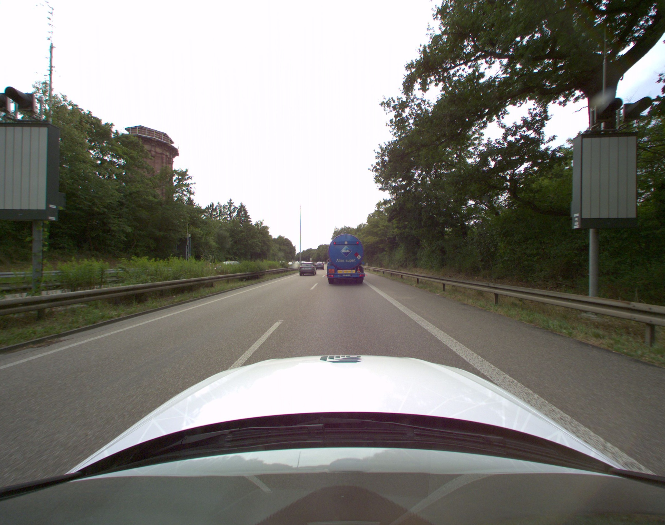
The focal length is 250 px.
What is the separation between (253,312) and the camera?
769 centimetres

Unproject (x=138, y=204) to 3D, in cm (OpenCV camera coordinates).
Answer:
(-2554, -713, 3196)

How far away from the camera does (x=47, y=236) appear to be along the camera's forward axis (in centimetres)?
2176

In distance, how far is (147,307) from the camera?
8250 millimetres

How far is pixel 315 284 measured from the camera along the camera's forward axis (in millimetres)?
17032

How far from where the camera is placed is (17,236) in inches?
815

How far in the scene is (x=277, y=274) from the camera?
29.1 metres

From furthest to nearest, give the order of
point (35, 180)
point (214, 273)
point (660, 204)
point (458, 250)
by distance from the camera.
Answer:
point (458, 250), point (214, 273), point (660, 204), point (35, 180)

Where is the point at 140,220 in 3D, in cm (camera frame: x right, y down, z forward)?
(-2464, -497, 3117)

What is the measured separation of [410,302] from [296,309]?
415 centimetres

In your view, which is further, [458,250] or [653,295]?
[458,250]

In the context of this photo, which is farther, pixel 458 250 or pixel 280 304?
pixel 458 250

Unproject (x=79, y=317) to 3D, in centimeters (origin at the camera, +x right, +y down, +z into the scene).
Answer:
(-667, 146, 644)

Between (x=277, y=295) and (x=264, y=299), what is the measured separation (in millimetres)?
1452

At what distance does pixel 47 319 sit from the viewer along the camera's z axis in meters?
5.99

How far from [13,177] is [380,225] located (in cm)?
3714

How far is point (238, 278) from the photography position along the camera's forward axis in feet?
54.9

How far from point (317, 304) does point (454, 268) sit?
13320mm

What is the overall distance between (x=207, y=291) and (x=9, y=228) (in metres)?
20.1

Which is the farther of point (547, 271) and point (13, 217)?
point (13, 217)

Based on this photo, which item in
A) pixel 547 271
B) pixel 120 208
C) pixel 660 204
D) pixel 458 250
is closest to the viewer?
pixel 660 204

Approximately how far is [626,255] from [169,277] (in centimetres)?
1624

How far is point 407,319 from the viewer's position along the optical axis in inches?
256
